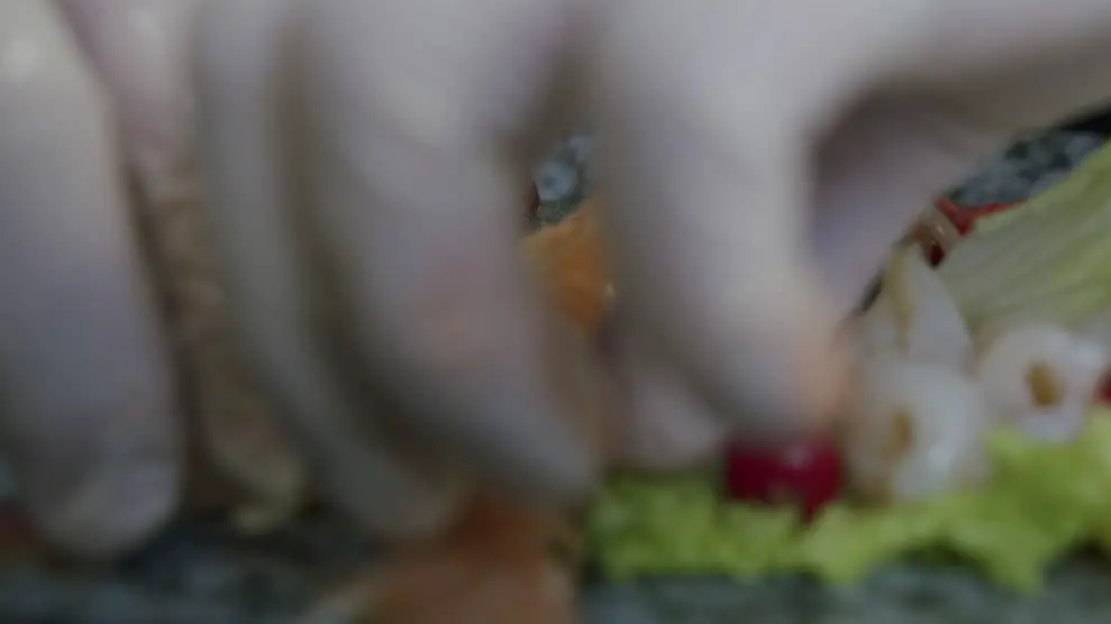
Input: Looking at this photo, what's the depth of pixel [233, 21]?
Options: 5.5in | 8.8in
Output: 8.8in
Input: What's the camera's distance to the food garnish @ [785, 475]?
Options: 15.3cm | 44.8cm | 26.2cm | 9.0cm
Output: 26.2cm
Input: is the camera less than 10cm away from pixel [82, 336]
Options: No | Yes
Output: No
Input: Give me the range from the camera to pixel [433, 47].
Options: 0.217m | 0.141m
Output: 0.217m
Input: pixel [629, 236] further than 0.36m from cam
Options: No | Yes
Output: No
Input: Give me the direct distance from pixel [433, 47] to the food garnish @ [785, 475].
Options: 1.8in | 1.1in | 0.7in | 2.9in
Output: 2.9in
